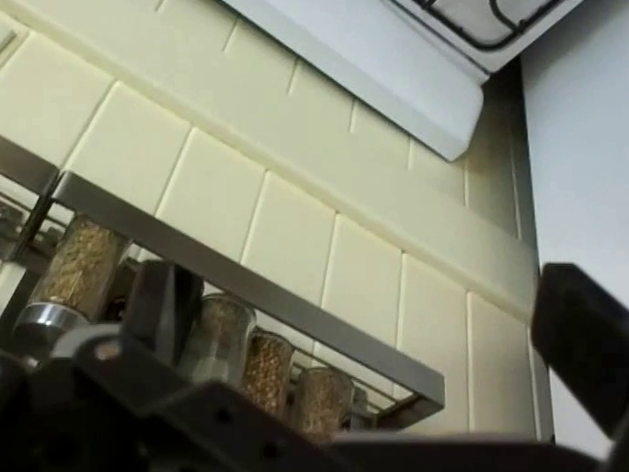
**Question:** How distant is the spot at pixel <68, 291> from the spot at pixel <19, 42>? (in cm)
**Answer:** Roughly 27.4 centimeters in a straight line.

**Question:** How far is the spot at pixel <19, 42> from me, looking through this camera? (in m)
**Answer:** Somewhere near 0.542 meters.

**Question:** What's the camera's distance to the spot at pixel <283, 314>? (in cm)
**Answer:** Maybe 48.1 centimeters.

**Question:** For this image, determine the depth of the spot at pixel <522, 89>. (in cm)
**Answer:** About 93.1 centimeters from the camera.

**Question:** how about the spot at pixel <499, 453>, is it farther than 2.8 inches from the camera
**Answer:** Yes.

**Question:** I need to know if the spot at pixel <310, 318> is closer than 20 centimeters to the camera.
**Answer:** No.

